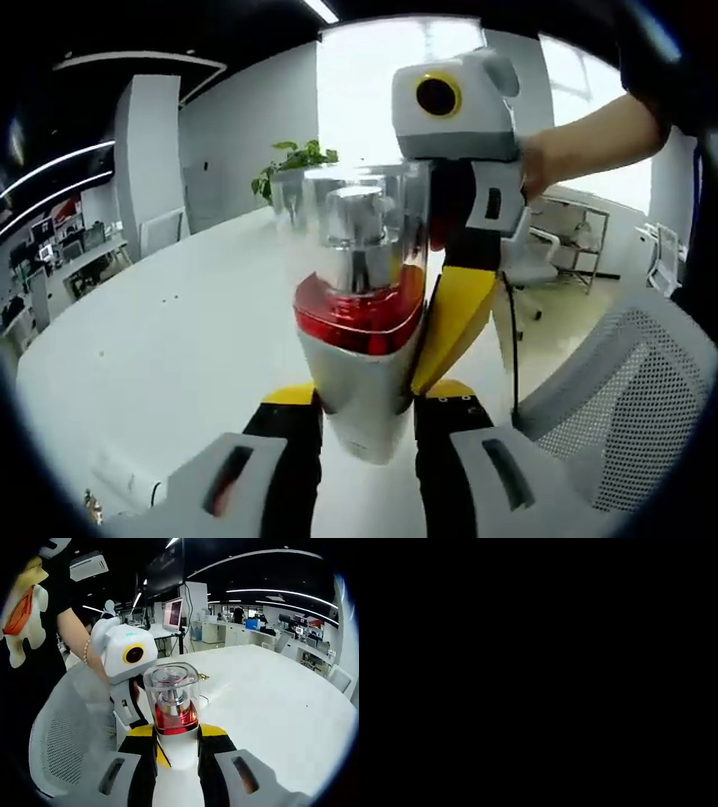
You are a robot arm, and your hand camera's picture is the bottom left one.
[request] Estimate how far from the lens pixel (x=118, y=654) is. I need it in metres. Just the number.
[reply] 0.11
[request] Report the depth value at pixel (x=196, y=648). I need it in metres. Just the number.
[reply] 3.41
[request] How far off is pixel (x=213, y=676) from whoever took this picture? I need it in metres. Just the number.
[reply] 0.48
